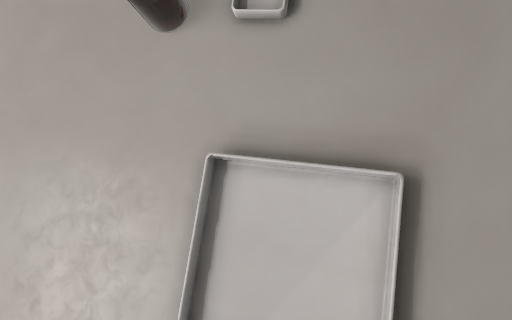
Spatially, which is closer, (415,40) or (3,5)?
(415,40)

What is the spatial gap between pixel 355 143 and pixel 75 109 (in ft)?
1.621

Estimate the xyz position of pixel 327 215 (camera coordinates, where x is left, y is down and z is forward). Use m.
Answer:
(-0.102, 0.079, 0.503)

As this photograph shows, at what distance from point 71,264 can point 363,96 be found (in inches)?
21.26

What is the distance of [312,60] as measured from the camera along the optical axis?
0.560m

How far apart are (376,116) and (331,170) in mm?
107

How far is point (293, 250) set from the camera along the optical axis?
1.653ft

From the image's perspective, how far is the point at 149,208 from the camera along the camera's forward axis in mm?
572

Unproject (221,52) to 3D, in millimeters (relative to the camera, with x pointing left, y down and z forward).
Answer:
(58, -182, 598)

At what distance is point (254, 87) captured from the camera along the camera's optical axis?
1.878 ft

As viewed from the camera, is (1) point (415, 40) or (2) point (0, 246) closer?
(1) point (415, 40)

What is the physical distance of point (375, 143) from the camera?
1.685 feet

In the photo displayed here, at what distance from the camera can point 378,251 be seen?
0.479 m

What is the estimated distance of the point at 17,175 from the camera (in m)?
0.641

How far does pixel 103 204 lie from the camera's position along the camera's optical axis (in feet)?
1.940

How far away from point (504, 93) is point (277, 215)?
0.359m

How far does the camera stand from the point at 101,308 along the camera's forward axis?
0.556 meters

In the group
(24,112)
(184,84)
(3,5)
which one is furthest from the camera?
(3,5)

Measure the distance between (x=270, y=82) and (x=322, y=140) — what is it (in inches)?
5.03

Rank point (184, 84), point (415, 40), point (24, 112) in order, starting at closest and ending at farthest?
point (415, 40), point (184, 84), point (24, 112)

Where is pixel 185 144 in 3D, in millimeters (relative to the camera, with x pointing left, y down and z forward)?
(116, -25, 580)

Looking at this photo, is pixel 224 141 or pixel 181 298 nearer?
pixel 181 298

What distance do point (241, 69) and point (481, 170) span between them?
0.382m
